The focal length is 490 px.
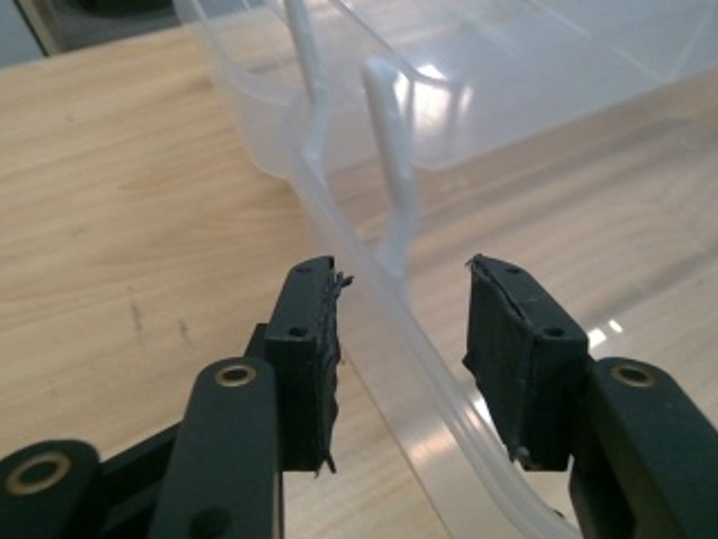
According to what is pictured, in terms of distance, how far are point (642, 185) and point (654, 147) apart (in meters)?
0.042

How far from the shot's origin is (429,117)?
0.346m

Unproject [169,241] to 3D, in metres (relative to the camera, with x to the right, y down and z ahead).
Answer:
(-0.109, -0.016, 0.279)

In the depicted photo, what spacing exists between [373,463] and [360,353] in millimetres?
51

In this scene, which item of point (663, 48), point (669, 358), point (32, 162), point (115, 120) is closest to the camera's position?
point (669, 358)

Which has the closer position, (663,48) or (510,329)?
(510,329)

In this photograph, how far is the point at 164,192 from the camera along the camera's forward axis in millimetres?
303

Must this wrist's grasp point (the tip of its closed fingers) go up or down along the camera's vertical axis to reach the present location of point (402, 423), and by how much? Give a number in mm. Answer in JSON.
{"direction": "down", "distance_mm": 61}

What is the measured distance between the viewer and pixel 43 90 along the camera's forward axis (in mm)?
364

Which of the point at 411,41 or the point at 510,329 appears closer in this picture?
the point at 510,329

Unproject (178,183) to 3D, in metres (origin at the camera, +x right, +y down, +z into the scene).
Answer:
(-0.115, -0.055, 0.308)

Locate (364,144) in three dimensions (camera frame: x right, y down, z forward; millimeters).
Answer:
(4, -84, 328)

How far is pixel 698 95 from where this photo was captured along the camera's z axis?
14.41 inches

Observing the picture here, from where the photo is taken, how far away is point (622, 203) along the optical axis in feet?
0.979

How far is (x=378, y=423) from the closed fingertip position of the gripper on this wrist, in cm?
12.1

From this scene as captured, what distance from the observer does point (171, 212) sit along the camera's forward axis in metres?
0.294

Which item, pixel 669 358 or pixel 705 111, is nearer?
pixel 669 358

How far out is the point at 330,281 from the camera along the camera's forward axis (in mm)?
96

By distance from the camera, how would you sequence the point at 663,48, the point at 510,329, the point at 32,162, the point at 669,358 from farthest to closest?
the point at 663,48
the point at 32,162
the point at 669,358
the point at 510,329

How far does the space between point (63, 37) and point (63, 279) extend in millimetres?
1667

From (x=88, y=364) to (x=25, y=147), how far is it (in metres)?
0.186

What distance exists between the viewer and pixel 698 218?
0.955 ft

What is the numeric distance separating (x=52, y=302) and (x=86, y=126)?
14.9 centimetres

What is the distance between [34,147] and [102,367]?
0.615 feet

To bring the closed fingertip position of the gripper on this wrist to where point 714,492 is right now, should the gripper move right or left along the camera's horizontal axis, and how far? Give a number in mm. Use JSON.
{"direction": "right", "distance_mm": 28}

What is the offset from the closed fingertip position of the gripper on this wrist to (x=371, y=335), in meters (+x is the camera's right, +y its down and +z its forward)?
(-0.002, 0.025, 0.126)

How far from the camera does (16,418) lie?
0.218 metres
